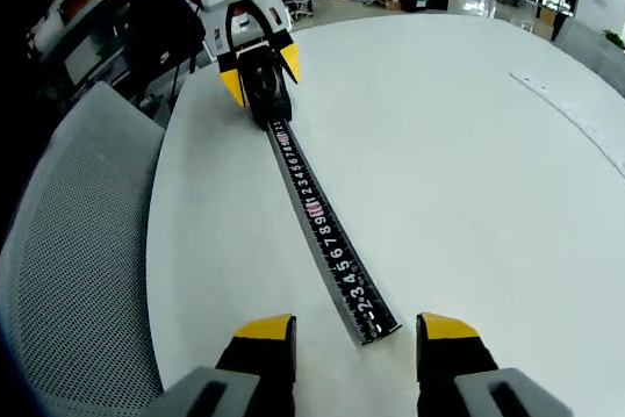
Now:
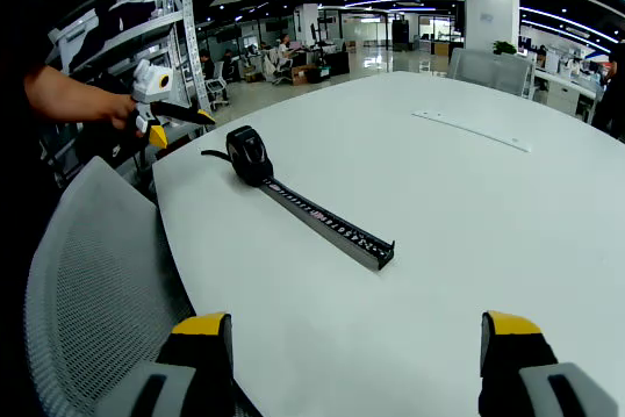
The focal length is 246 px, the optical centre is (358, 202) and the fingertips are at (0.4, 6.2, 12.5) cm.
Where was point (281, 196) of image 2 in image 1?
[283, 157]
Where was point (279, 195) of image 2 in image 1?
[281, 154]
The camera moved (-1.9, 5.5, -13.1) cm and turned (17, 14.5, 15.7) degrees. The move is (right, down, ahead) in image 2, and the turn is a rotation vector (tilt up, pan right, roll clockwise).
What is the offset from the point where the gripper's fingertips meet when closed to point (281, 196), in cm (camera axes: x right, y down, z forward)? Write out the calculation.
Same point in image 1: (283, 157)
Lens distortion: small
With the camera's turn undone = (283, 157) rotated by (-17, -14.5, -15.7) degrees = (207, 263)
Shift in x = 207 - 281 = -74 px
Pixels from centre = 207 - 358 = -151 px
Depth = (focal length · move right - pixels from centre · move ahead) / shift = (246 · (-1.9) - (-151) · (-13.1)) / (-74) = (-467.4 - 1978.1) / (-74) = -2445.5 / (-74) = 33.0 cm
Right of the camera ≈ -10.6 cm
Down from the camera ≈ -0.7 cm
Offset = (right, down, depth) - fingertips = (-10.6, -0.7, 33.0) - (0.4, 6.2, 12.5) = (-11.0, -6.9, 20.5) cm
Between the fingers? no
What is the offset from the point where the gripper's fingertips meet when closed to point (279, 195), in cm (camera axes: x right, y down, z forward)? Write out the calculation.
Same point in image 1: (281, 154)
Lens distortion: small
With the camera's turn undone = (281, 154) rotated by (-17, -14.5, -15.7) degrees = (204, 261)
Shift in x = 204 - 279 = -75 px
Pixels from centre = 204 - 358 = -154 px
Depth = (focal length · move right - pixels from centre · move ahead) / shift = (246 · (-1.9) - (-154) · (-13.1)) / (-75) = (-467.4 - 2017.4) / (-75) = -2484.8 / (-75) = 33.1 cm
Right of the camera ≈ -11.0 cm
Down from the camera ≈ -0.9 cm
Offset = (right, down, depth) - fingertips = (-11.0, -0.9, 33.1) - (0.4, 6.2, 12.5) = (-11.4, -7.1, 20.6) cm
Between the fingers? no
